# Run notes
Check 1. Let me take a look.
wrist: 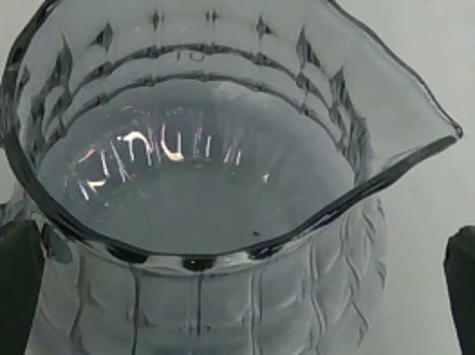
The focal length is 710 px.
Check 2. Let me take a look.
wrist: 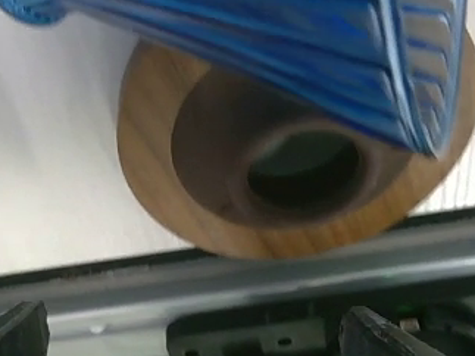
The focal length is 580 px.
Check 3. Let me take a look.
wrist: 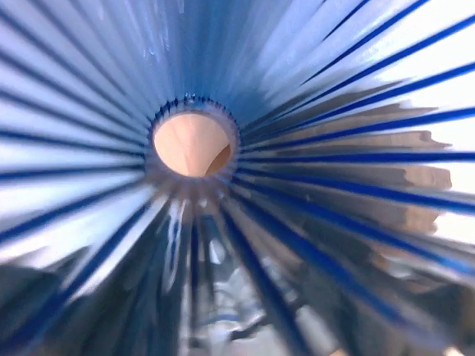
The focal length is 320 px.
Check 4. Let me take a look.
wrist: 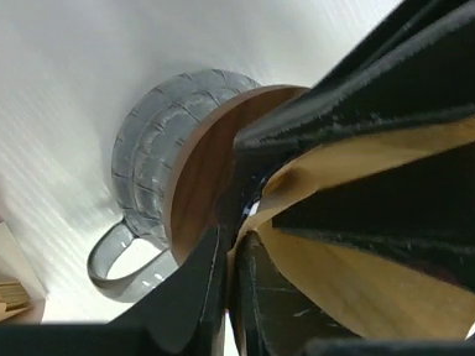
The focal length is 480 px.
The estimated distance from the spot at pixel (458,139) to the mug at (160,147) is 139mm.
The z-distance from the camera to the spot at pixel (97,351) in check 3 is 30mm.
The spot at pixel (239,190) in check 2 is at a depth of 168mm.
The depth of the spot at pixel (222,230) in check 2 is 178mm.
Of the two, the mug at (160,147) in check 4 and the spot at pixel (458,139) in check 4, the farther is the mug at (160,147) in check 4.
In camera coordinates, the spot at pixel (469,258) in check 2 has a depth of 225mm.
